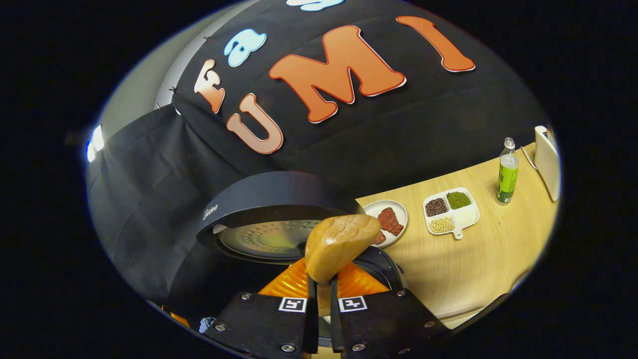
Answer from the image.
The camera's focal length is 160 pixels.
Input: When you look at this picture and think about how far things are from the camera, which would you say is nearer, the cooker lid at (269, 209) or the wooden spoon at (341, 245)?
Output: the wooden spoon
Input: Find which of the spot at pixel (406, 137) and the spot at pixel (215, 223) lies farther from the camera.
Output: the spot at pixel (406, 137)
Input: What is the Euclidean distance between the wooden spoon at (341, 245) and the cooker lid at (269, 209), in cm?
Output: roughly 5.5 cm
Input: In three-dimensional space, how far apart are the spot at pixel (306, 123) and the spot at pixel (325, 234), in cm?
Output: roughly 54.9 cm
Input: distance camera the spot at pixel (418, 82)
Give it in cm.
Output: roughly 31.5 cm
